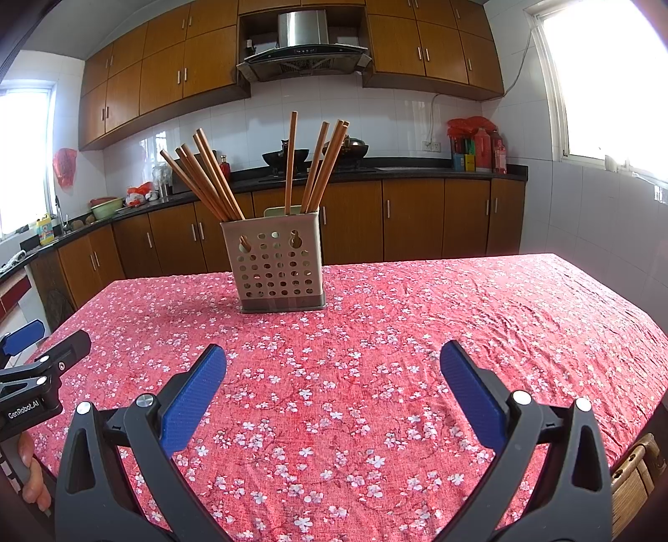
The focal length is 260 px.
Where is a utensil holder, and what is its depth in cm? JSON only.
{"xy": [277, 269], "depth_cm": 34.3}
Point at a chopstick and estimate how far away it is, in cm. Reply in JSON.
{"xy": [316, 160], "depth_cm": 26.9}
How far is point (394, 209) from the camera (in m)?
1.469
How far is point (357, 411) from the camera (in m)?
0.205
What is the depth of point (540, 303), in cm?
32.2
